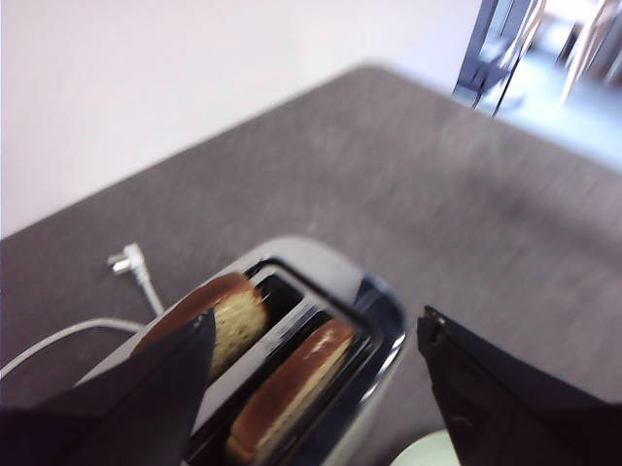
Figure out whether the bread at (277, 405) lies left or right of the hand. left
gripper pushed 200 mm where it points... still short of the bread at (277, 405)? no
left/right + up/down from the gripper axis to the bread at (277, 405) 25 mm left, 119 mm down
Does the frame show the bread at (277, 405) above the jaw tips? no
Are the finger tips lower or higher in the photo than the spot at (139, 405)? higher
